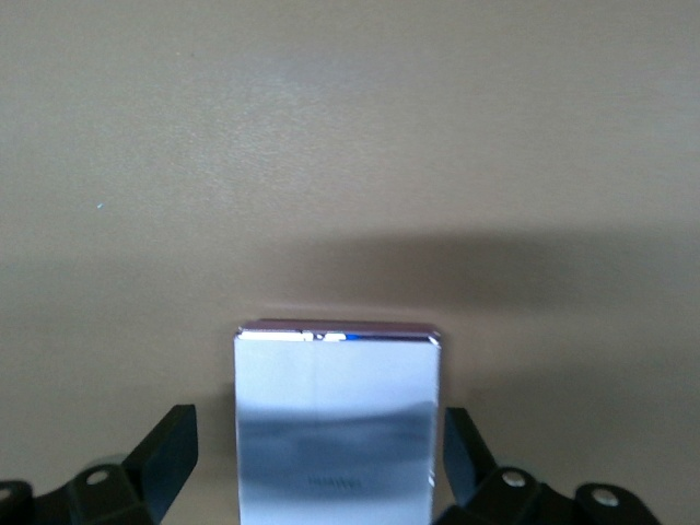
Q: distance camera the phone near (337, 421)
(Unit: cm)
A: 15.3 centimetres
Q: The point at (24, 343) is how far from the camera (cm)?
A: 18.0 centimetres
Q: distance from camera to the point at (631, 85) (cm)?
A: 14.5 centimetres
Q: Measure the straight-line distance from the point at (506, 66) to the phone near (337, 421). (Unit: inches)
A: 5.5 inches
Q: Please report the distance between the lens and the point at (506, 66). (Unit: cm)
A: 14.8 centimetres
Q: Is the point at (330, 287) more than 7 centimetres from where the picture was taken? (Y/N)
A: Y
